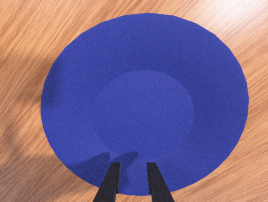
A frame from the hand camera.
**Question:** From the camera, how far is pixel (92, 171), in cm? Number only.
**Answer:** 14.2

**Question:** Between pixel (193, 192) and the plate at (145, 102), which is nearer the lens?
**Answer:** plate at (145, 102)

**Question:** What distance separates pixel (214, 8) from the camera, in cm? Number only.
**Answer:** 10.1

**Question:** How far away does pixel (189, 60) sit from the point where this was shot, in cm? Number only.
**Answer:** 10.4

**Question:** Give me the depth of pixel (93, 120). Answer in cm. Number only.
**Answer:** 13.2

